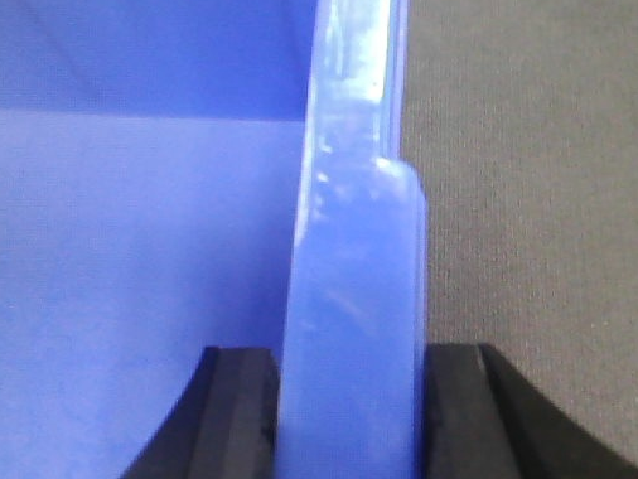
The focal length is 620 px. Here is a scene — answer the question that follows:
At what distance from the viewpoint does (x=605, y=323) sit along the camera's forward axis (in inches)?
12.62

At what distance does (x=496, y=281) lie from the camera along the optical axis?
33.4 cm

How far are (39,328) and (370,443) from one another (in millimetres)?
230

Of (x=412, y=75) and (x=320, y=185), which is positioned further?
(x=412, y=75)

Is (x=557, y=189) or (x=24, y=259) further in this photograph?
(x=557, y=189)

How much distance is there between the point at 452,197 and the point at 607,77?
128mm

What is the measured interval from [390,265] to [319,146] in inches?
0.93

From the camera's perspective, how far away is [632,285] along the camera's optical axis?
1.074ft

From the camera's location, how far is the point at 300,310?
10.1 cm

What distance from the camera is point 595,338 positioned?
12.53 inches

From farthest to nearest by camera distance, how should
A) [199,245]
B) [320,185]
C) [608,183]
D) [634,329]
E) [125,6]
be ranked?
1. [608,183]
2. [634,329]
3. [199,245]
4. [125,6]
5. [320,185]

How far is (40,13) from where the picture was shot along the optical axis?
0.819 feet

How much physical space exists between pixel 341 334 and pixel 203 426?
0.081ft

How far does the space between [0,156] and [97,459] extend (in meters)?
0.16

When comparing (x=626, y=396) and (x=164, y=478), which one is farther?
(x=626, y=396)

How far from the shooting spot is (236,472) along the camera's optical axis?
0.270 feet

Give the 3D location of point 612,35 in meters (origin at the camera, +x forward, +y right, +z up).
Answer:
(0.390, 0.187, 0.130)

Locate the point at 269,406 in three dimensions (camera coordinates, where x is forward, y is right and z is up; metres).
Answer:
(0.097, -0.008, -0.026)

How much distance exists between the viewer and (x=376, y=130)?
0.10 meters

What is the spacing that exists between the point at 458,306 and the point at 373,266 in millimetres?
240

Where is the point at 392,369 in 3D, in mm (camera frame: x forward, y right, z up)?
(98, 12, -20)

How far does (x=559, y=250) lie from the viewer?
337 mm

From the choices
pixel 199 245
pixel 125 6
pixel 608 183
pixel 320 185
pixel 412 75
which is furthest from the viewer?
pixel 412 75
